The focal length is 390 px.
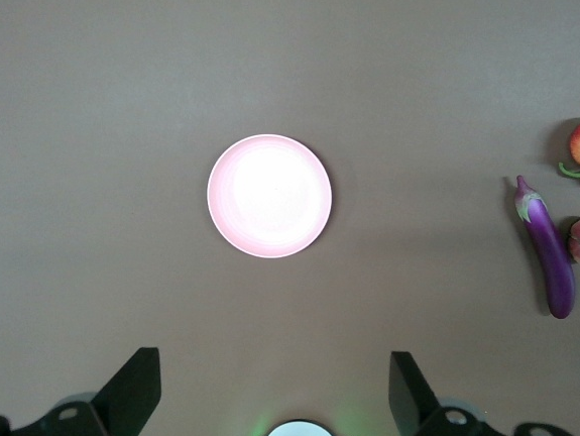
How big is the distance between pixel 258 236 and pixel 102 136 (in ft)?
1.000

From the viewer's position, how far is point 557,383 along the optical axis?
26.37 inches

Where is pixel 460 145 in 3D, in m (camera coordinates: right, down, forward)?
(0.266, -0.112, 0.603)

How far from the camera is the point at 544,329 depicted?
0.654 metres

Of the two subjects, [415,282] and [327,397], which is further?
[327,397]

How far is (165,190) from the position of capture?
660mm

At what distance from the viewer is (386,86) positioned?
593 millimetres

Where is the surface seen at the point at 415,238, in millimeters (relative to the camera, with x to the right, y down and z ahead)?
(207, 34, 640)

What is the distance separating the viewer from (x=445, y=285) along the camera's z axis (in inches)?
25.69

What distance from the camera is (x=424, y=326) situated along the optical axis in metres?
0.671

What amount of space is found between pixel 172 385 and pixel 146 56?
0.585 m

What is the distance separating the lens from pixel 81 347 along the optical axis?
74.2 centimetres

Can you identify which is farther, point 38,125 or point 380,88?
point 38,125

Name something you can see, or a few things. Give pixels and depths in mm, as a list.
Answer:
- pink plate (268, 195): 641 mm

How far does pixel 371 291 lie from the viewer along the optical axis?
2.185ft

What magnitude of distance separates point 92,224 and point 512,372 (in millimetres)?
786

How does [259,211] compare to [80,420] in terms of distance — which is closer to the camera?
[80,420]

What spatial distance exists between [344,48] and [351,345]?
0.493m
